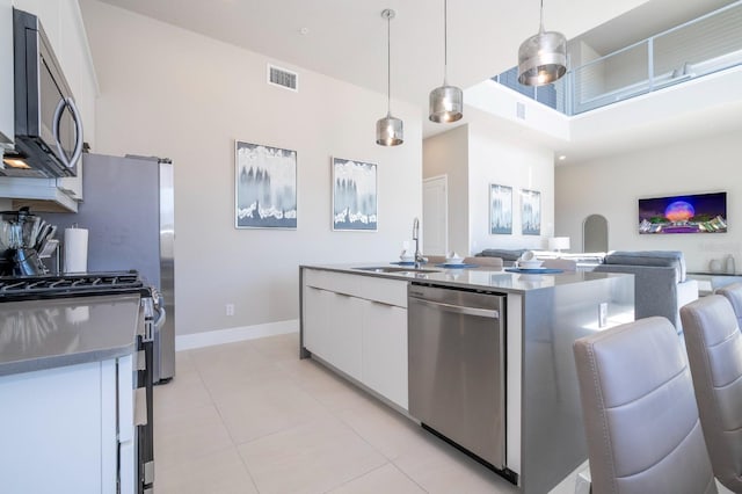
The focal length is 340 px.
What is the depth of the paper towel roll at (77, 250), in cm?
220.5
